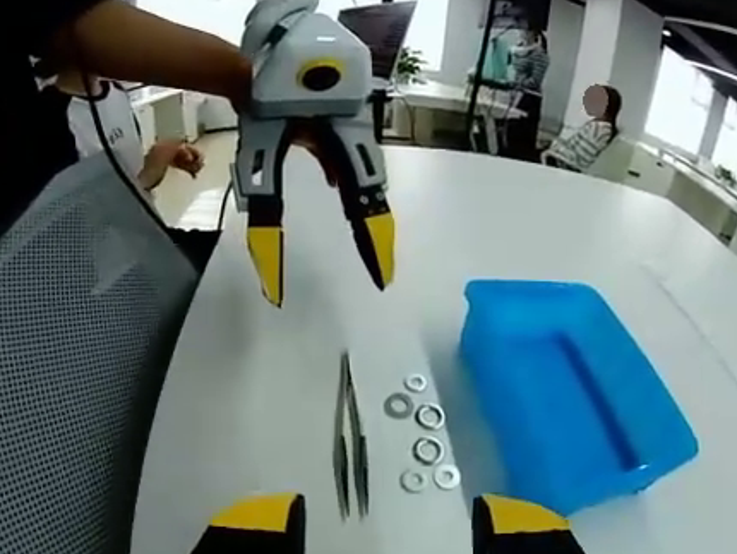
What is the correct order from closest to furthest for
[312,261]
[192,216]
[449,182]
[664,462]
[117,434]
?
[664,462] → [117,434] → [312,261] → [449,182] → [192,216]

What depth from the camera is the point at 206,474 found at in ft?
0.57

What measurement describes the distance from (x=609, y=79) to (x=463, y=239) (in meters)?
4.24

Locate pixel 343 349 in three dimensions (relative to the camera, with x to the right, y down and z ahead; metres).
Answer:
(-0.019, 0.053, 0.263)

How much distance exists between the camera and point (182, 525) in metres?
0.14

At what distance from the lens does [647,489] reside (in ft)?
0.53

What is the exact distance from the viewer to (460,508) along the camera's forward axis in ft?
0.54

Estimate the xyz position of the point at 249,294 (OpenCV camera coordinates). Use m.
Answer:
(-0.106, 0.013, 0.312)

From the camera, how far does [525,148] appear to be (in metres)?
2.28

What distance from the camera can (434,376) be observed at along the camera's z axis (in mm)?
245

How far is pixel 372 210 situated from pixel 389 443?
0.15m

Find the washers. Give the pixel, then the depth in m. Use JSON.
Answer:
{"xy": [427, 421], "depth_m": 0.214}

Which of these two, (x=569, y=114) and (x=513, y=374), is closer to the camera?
(x=513, y=374)

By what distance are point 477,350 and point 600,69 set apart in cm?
446.6

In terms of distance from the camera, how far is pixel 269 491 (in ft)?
0.55

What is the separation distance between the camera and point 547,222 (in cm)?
50.0

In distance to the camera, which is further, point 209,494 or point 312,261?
point 312,261

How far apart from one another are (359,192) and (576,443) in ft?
0.73
